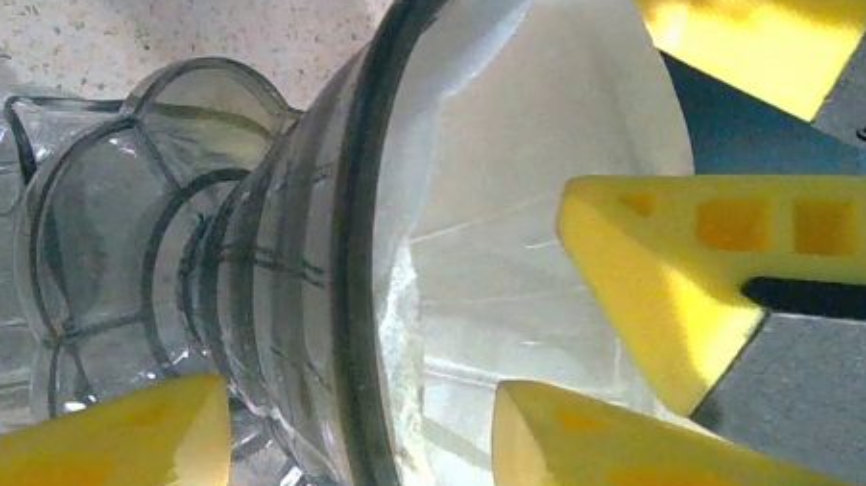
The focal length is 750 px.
If a tool sweeps the filter near (561, 164) leftward in the camera image, does the filter near (561, 164) get closer to the dripper near (292, 260)?
A: yes B: no
A
Which of the filter near (561, 164) or the dripper near (292, 260) would a right-to-left scan of the image pass over first?
A: the dripper B: the filter
B
Assuming they are the same real size, which would fill more of this camera's frame, the filter near (561, 164) or the dripper near (292, 260)?
A: the filter B: the dripper
B
